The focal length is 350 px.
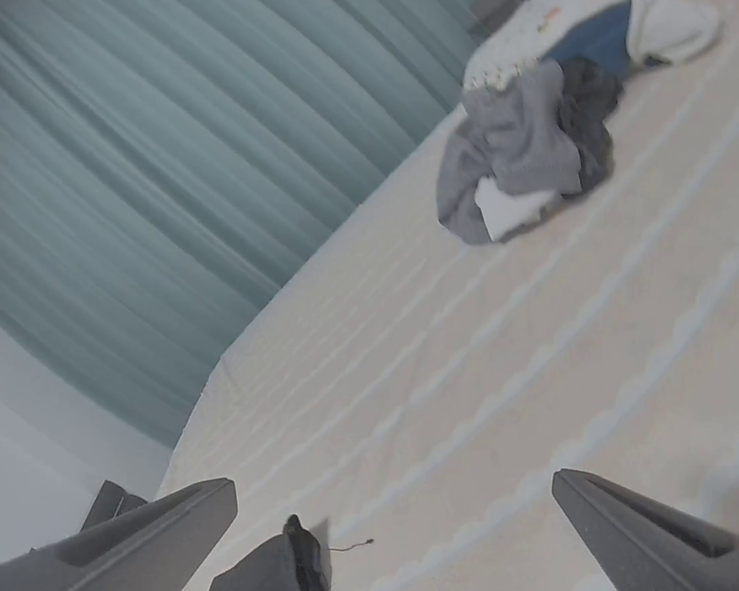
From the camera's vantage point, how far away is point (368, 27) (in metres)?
1.288

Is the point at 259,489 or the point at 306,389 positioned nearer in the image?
the point at 259,489

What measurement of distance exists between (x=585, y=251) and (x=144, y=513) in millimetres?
343

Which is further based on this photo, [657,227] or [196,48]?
[196,48]

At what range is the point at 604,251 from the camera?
0.267 metres

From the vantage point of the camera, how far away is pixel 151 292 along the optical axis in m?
1.752

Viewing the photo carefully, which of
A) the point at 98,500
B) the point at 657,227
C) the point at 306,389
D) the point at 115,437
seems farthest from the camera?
the point at 115,437

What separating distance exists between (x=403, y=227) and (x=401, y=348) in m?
0.365

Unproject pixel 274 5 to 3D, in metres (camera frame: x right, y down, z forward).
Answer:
(-0.411, -1.223, 1.206)

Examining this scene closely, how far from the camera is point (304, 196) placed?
159.6cm

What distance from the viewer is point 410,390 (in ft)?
1.167

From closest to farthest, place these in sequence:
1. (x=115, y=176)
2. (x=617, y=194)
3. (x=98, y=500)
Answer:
(x=617, y=194) < (x=115, y=176) < (x=98, y=500)

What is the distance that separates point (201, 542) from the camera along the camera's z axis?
71 millimetres

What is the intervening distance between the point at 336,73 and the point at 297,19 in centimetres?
28.9

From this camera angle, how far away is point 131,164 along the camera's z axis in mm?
1461

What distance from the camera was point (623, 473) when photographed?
0.153 m

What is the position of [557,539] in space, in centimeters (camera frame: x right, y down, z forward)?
(10.6, 13.8, 15.7)

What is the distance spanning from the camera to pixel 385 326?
494mm

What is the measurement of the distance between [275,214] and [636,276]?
1589 millimetres

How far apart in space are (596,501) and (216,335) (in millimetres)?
2044

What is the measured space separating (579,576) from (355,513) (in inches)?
8.24

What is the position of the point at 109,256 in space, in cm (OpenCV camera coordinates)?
(-140.8, -21.7, 164.7)

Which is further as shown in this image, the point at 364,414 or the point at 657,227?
the point at 364,414
